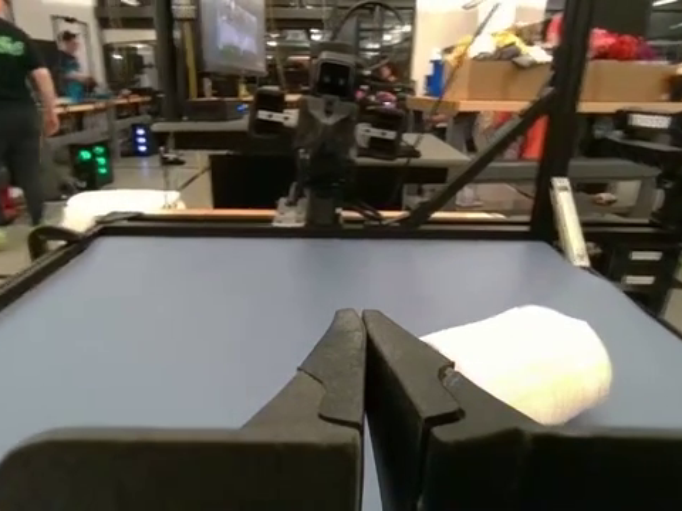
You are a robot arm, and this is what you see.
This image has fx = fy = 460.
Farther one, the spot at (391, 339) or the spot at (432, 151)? the spot at (432, 151)
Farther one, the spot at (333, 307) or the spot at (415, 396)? the spot at (333, 307)
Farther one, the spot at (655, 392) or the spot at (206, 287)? the spot at (206, 287)
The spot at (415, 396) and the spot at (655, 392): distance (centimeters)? 42.4 cm
